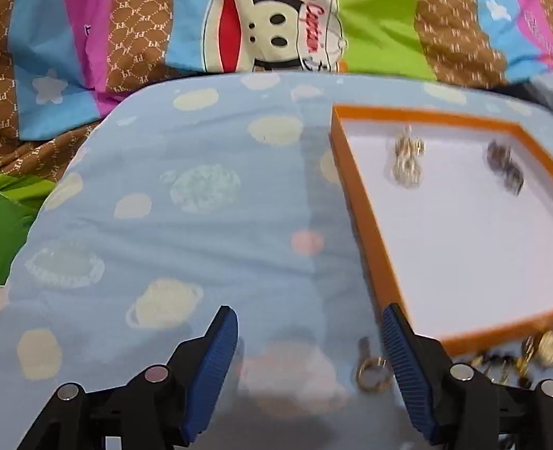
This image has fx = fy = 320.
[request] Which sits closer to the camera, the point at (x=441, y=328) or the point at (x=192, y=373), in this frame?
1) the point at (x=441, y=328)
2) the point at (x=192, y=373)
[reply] 2
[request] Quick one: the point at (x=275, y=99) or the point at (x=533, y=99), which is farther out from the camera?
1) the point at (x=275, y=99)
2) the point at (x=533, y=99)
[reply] 2
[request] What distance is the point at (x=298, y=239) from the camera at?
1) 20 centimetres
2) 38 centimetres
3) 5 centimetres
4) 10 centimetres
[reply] 1
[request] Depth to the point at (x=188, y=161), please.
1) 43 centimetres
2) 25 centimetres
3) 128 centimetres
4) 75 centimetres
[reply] 2
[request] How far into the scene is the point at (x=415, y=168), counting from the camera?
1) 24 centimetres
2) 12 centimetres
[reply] 1
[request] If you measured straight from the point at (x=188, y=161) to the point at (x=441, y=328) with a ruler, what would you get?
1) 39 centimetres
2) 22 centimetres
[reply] 2
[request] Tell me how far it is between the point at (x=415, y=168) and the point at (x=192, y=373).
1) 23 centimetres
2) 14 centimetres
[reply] 1
